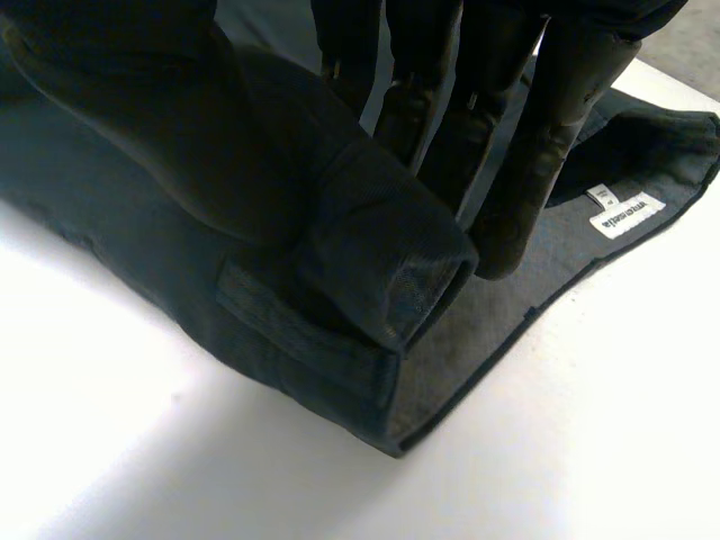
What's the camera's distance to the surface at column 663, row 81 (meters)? 0.57
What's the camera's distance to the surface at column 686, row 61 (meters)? 0.58
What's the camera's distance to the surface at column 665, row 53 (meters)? 0.59
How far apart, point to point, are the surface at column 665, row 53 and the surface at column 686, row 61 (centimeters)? 3
